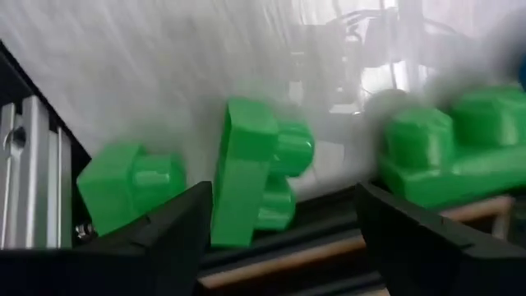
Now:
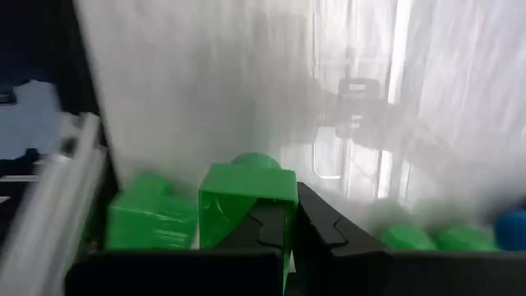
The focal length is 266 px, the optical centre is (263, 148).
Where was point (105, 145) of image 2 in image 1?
[61, 126]
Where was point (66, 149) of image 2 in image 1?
[16, 139]
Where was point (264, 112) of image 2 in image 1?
[207, 29]
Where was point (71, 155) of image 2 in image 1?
[23, 144]
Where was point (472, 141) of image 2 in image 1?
out of view
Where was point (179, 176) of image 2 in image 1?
[152, 135]
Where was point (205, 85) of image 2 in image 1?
[132, 21]
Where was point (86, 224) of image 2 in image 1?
[66, 206]
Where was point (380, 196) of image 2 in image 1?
[372, 83]
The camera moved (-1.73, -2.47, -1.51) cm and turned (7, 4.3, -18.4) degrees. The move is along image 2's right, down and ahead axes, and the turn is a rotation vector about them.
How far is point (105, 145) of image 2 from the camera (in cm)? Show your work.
Match in image 1: (61, 126)
Lens distortion: small
Without the rotation = (61, 126) rotated by (-7, -4.3, 18.4) degrees = (45, 89)
Shift in x = 45 - 105 = -60 px
Pixels from centre = 45 - 263 = -218 px
Depth = (focal length * move right - pixels from centre * move ahead) / shift = (266 * (-1.73) - (-218) * (-1.51)) / (-60) = (-460.18 - 329.18) / (-60) = -789.36 / (-60) = 13.2 cm
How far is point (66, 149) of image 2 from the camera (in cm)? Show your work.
Match in image 1: (16, 139)
Lens distortion: small
Without the rotation = (16, 139) rotated by (-7, -4.3, 18.4) degrees = (-8, 86)
Shift in x = -8 - 66 = -74 px
Pixels from centre = -8 - 263 = -271 px
Depth = (focal length * move right - pixels from centre * move ahead) / shift = (266 * (-1.73) - (-271) * (-1.51)) / (-74) = (-460.18 - 409.21) / (-74) = -869.39 / (-74) = 11.7 cm
